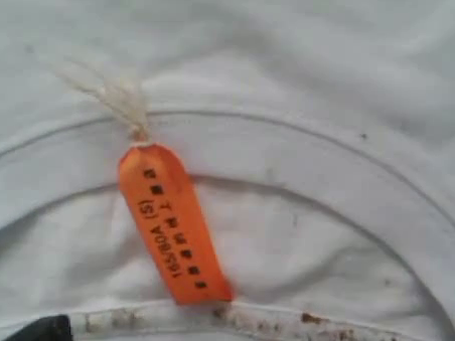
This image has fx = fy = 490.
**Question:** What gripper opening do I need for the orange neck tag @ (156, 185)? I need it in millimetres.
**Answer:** ~18 millimetres

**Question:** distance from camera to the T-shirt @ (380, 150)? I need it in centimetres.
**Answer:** ~13.8 centimetres

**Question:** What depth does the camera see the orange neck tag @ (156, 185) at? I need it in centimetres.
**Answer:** ~13.5 centimetres

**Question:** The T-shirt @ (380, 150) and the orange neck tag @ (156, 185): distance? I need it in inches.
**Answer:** ~2.5 inches

